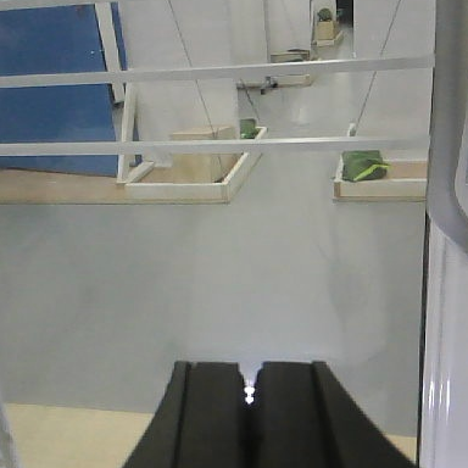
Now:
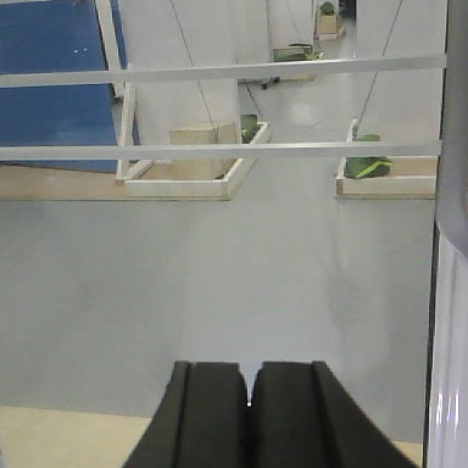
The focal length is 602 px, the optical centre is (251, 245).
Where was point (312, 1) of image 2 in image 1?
[310, 8]
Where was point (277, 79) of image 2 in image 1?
[275, 85]
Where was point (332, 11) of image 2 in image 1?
[329, 17]
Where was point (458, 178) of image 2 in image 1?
[446, 170]
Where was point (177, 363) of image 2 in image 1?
on the gripper
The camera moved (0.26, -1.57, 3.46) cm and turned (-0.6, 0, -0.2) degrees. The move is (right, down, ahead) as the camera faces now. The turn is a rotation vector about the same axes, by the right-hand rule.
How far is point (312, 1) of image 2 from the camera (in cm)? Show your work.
Match in image 1: (310, 8)
Lens distortion: small
Without the rotation = (310, 8) rotated by (0.6, 0, 0.2) degrees = (311, 1)
Disparity in x = 311 − 312 = -1 px, too small to triangulate
Depth ≈ 46.4 cm
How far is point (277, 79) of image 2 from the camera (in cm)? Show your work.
Match in image 1: (275, 85)
Lens distortion: small
Without the rotation = (275, 85) rotated by (0.6, 0, 0.2) degrees = (276, 78)
Disparity in x = 276 − 277 = -1 px, too small to triangulate
Depth ≈ 49.4 cm
